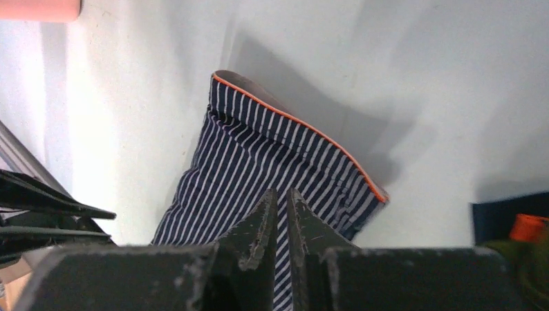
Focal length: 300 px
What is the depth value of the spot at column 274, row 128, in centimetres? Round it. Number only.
21
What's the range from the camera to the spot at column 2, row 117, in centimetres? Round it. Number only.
60
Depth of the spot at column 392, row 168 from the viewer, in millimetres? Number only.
184
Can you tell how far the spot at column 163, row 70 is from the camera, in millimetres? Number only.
288
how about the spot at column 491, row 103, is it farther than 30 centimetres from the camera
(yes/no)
No.
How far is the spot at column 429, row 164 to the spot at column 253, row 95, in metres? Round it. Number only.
0.12
